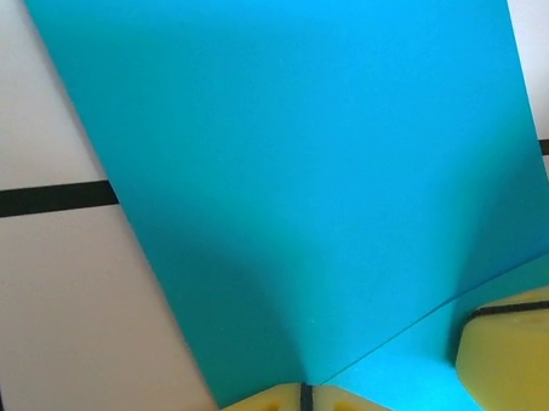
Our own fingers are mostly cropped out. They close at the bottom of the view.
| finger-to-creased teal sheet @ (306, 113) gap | 6 cm. |
